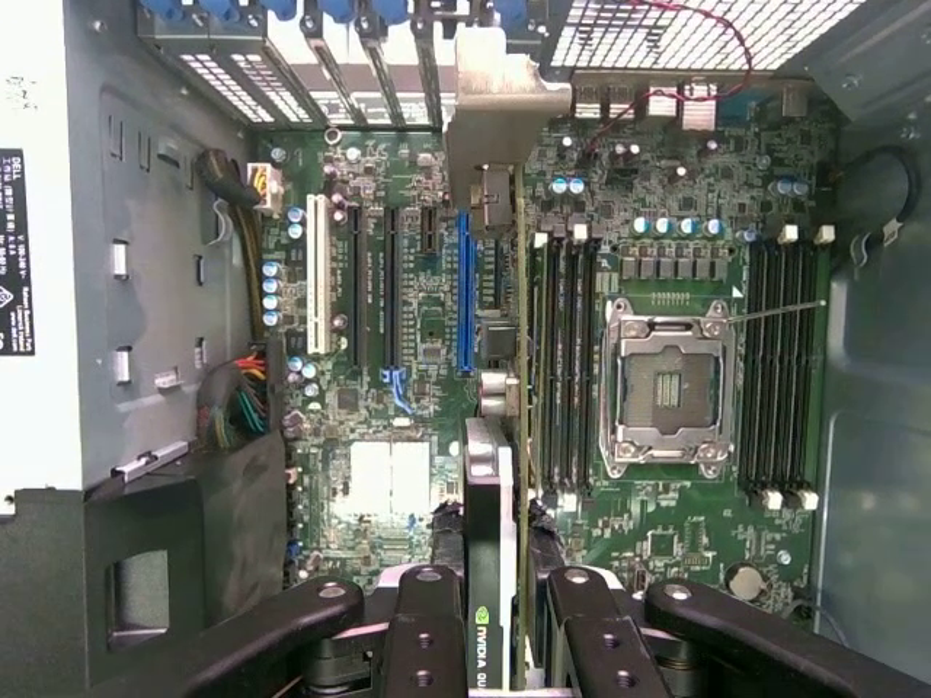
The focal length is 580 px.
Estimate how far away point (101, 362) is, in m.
0.20
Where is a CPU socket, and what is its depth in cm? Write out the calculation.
Position in the image: (666, 367)
Edge pixels: (664, 463), (668, 317)
Apparent size = √((668 - 664)² + (463 - 317)²) = 146 px
Physical size ≈ 8.3 cm
Depth = focal length × physical size / apparent size = 580 × 8.3 / 146 = 33.0 cm
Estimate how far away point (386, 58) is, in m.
0.23
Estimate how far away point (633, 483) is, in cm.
33.2
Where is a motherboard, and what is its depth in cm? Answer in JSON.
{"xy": [677, 239], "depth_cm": 32.1}
